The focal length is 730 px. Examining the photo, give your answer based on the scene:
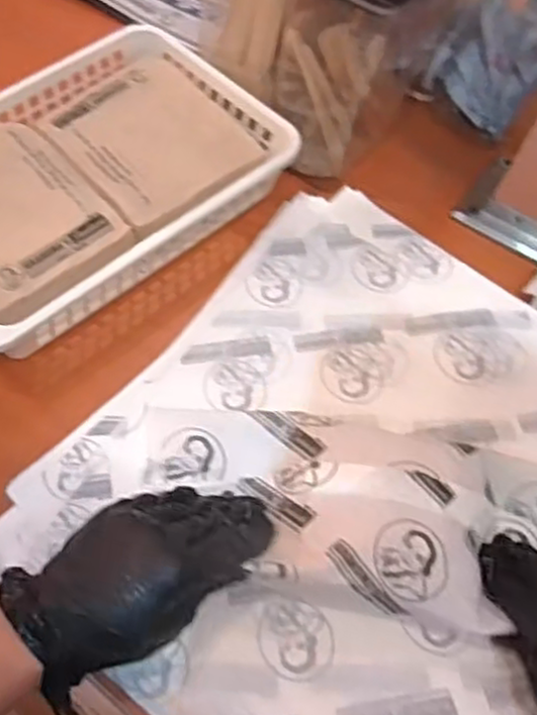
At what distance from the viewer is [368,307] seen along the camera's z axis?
0.540 metres

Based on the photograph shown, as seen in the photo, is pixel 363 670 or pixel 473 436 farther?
pixel 473 436

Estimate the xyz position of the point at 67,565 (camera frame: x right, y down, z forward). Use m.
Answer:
(-0.106, 0.109, 0.378)

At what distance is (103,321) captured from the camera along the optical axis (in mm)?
514

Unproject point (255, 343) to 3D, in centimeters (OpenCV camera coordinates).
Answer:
(-1.1, -1.0, 50.8)

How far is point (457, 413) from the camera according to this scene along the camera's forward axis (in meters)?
0.509

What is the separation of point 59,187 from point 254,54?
0.181 m

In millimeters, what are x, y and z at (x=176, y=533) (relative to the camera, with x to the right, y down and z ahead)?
(-49, 90, 378)

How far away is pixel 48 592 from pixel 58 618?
0.54 inches

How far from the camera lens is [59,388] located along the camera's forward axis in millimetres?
495

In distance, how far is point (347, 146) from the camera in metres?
0.615

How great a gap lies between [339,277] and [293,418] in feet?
0.439

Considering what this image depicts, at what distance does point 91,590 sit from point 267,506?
0.393 ft

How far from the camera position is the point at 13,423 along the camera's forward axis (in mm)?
475

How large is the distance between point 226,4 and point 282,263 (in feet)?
0.673

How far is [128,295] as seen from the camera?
0.523 meters

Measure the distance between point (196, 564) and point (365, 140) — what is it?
39.4cm

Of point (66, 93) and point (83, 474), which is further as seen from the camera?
point (66, 93)

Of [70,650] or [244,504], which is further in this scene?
[244,504]

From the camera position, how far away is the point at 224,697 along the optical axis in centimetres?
39.5

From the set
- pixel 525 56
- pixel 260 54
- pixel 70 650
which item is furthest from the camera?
pixel 525 56

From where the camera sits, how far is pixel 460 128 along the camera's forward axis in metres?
0.667

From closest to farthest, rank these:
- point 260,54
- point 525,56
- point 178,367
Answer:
point 178,367
point 260,54
point 525,56
